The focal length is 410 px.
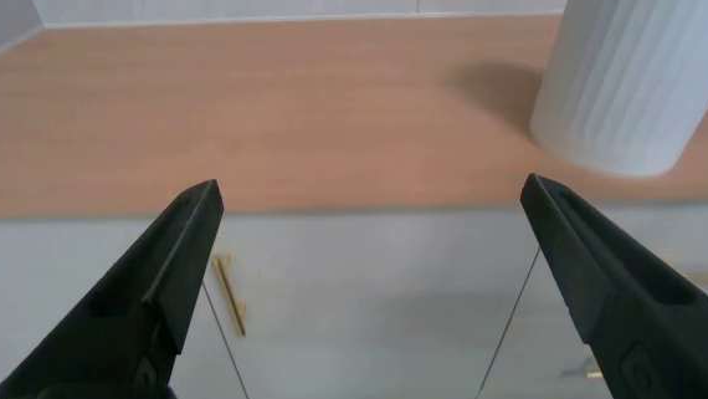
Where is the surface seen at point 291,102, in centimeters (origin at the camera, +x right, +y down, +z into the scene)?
(-8.5, -13.1, 54.4)

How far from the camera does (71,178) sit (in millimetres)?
404

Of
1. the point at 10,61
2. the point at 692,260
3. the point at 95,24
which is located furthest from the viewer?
the point at 95,24

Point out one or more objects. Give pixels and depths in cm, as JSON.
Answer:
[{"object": "white cupboard doors", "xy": [358, 316], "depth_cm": 54.2}, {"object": "holder", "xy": [631, 72], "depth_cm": 35.8}]

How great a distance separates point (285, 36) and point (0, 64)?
48.8 cm

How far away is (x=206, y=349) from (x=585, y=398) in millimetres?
750

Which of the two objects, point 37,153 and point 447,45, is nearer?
point 37,153

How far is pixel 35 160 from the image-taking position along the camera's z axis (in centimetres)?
42.8

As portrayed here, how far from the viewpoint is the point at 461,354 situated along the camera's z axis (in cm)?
63.2

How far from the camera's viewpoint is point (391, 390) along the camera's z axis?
0.72 m

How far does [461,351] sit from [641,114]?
16.37 inches

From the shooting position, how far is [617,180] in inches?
16.36

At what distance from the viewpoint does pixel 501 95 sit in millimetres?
573

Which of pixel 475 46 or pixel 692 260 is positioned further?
pixel 475 46

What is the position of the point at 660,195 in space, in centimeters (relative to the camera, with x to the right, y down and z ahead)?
(31.0, -0.4, 40.8)

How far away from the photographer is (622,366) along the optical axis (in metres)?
0.08

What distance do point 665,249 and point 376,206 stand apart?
38.2 centimetres

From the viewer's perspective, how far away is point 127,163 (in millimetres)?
425
